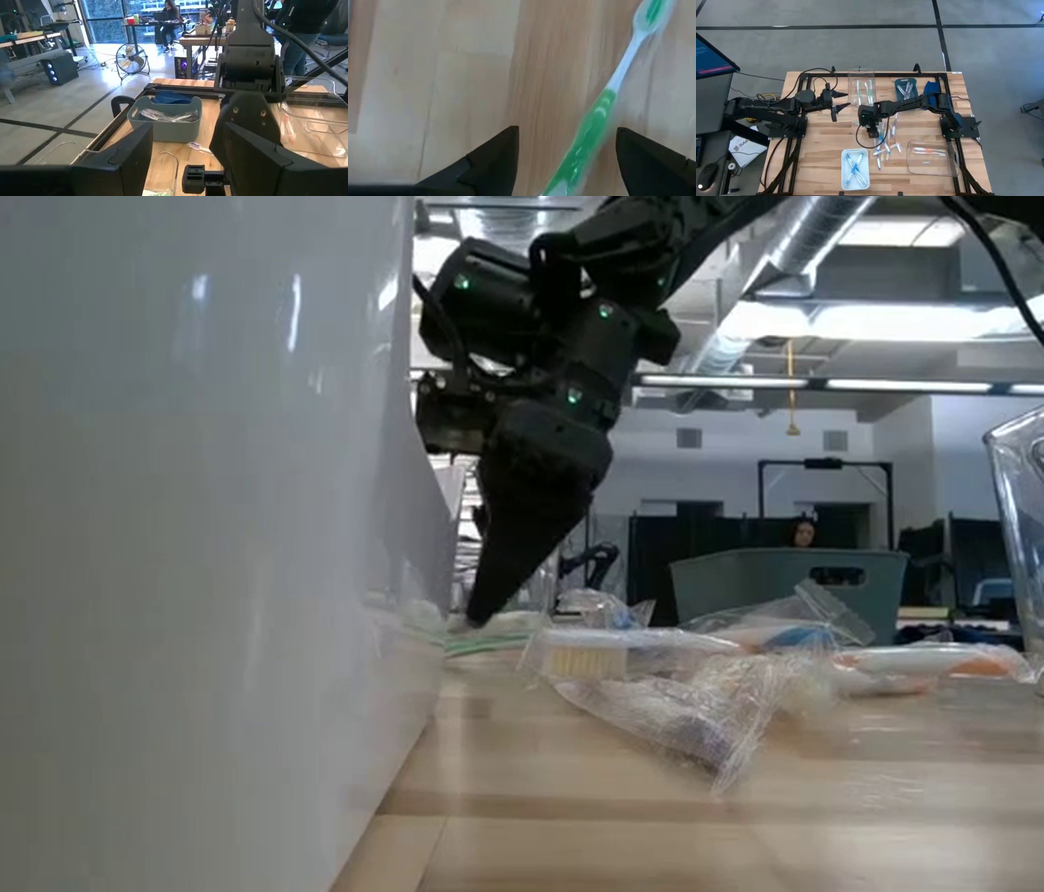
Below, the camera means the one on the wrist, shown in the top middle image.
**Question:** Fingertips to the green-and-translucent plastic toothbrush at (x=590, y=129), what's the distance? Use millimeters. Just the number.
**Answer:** 25

